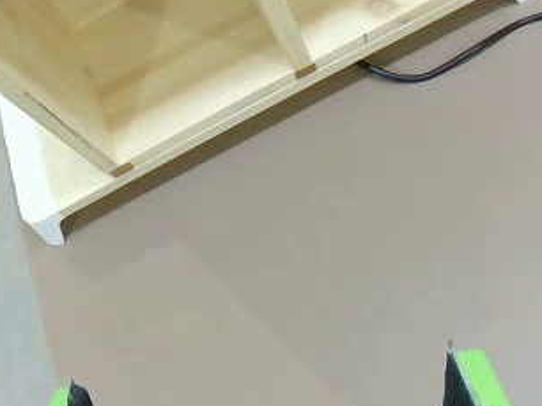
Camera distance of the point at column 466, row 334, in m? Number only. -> 0.514
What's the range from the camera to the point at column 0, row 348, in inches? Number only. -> 63.4
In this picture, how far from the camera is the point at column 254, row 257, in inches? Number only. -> 23.1
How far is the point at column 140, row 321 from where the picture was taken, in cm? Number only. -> 59.6
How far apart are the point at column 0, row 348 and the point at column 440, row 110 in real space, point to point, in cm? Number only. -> 144.1
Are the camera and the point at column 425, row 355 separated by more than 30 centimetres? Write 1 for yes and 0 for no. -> 1
